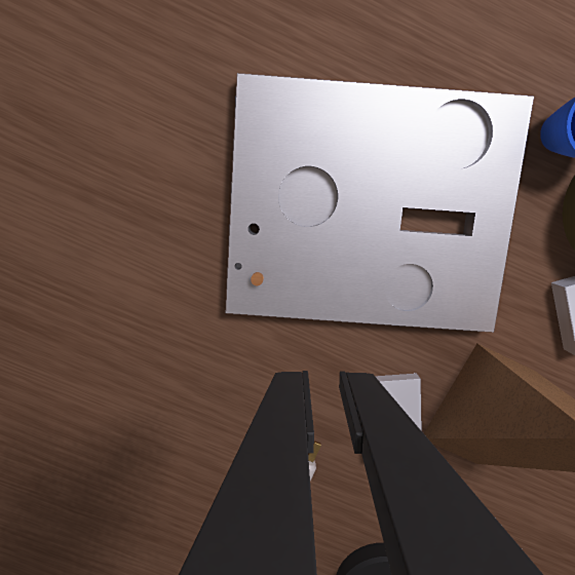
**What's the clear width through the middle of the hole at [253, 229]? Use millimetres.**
9

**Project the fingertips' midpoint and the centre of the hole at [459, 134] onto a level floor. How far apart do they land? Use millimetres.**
150

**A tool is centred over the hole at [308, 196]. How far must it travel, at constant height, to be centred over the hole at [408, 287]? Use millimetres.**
108

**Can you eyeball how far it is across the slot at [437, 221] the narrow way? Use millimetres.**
18

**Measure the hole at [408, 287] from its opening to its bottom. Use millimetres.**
5

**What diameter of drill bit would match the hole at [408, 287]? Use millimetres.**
39

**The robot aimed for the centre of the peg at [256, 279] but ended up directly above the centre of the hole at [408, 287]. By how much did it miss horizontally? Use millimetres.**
121

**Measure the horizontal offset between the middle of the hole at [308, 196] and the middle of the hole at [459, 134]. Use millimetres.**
121

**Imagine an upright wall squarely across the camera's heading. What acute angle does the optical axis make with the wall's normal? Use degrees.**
78

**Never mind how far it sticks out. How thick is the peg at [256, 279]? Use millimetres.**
10

